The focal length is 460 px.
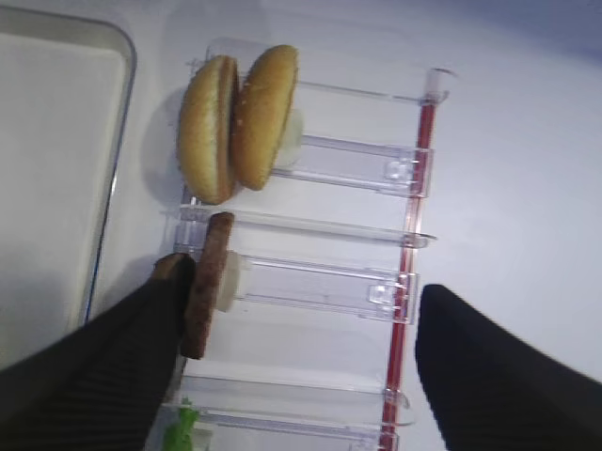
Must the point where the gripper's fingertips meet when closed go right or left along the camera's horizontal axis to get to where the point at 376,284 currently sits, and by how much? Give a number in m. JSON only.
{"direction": "right", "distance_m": 0.057}

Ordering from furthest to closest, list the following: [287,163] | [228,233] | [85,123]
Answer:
[85,123] → [287,163] → [228,233]

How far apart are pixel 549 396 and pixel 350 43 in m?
0.345

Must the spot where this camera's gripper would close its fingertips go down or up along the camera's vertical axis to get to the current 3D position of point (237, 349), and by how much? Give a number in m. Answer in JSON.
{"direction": "down", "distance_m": 0.079}

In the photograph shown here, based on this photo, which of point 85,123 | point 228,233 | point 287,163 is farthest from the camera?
point 85,123

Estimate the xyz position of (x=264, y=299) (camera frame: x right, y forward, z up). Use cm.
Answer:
(-3.0, 35.0, -6.7)

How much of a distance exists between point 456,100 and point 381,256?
141 mm

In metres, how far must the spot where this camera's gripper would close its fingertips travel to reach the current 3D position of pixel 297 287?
0.233

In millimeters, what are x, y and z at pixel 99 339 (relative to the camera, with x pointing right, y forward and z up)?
(-38, 85, -24)

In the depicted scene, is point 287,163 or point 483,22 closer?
point 287,163

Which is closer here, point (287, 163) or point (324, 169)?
point (287, 163)

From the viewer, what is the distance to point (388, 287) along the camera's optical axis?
358 millimetres

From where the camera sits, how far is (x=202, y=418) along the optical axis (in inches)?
13.32

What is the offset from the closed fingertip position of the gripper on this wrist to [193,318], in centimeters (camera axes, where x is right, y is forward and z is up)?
(-6.0, 12.9, -3.3)

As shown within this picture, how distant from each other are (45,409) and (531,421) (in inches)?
2.68

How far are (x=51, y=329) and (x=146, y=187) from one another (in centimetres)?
12.2

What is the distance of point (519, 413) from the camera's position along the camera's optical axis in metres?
0.071

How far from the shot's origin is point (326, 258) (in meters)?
0.356

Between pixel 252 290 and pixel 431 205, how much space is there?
0.156 metres

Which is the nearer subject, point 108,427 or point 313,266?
point 108,427

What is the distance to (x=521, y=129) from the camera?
37.6cm

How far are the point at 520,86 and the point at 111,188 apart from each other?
33.6 centimetres

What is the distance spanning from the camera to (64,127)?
35.1 centimetres

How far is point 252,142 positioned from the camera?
10.91 inches

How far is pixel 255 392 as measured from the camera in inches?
13.52

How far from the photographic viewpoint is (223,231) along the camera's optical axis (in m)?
0.277

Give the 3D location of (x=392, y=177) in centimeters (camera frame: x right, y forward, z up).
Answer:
(7.1, 36.5, 2.7)
